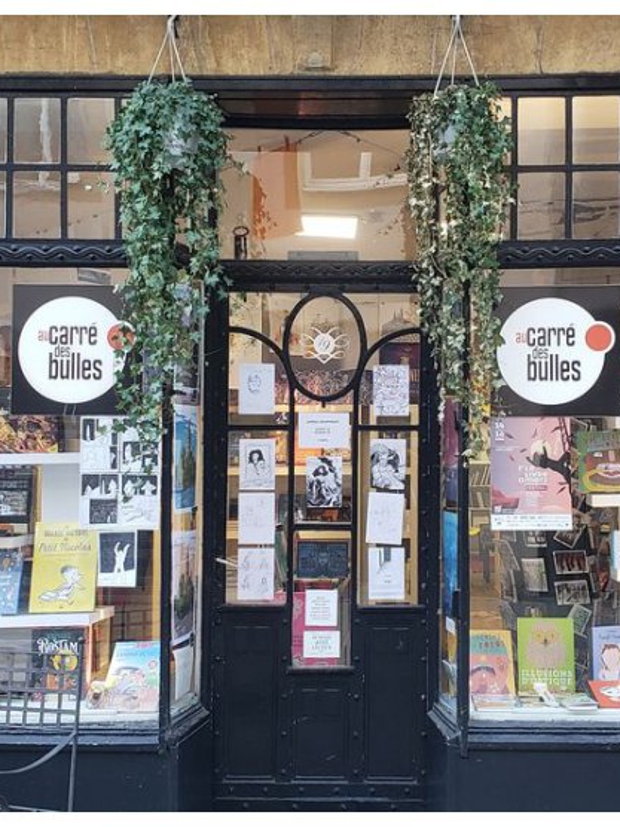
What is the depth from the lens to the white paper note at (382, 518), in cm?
524.2
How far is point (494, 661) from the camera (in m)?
4.98
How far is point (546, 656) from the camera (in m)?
5.02
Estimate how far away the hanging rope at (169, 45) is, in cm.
477.0
